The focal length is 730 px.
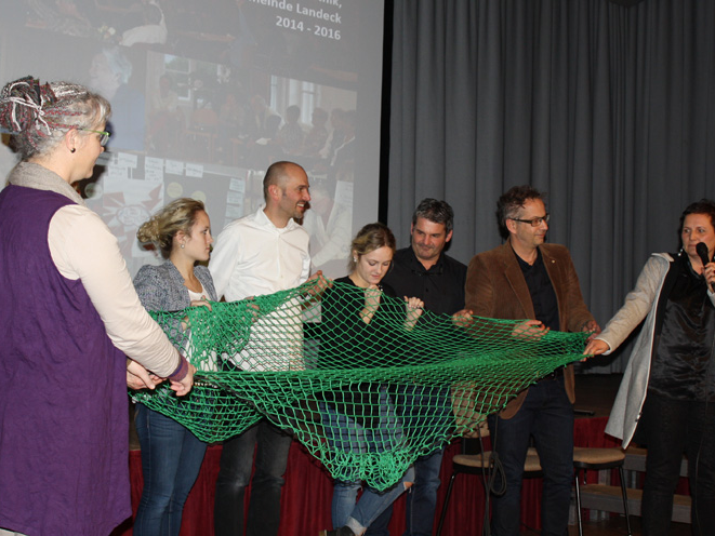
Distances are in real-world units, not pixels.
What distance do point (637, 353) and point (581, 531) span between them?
3.90ft

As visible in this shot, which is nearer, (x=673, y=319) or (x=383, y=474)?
(x=383, y=474)

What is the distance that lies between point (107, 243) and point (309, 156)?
3.66 m

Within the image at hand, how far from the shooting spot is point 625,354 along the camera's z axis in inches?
300

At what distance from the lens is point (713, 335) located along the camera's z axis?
3.44m

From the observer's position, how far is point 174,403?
2.61 meters

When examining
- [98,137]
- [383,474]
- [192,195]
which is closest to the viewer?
[98,137]

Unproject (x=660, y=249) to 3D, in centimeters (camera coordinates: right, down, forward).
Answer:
(329, -21, 795)

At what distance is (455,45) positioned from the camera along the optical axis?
672 centimetres

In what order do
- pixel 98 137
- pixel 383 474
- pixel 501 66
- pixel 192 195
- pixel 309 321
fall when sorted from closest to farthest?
pixel 98 137 < pixel 383 474 < pixel 309 321 < pixel 192 195 < pixel 501 66

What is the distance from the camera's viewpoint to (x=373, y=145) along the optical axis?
5.66m

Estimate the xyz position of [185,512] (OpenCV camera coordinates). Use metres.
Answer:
(-0.82, 1.17, 3.43)

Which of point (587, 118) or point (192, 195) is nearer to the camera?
point (192, 195)

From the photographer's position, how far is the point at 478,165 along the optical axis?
6902mm

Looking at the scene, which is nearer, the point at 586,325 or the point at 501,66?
the point at 586,325

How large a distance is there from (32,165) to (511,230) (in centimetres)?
238

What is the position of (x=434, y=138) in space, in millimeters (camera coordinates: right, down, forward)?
(695, -1172, 6591)

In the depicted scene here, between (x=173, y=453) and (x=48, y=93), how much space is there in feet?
4.99

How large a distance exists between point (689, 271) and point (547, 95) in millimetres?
4207

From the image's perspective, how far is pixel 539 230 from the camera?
3465 mm

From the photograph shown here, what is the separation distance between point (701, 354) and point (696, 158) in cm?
526

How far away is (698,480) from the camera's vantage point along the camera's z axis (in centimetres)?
348

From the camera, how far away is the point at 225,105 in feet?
16.1
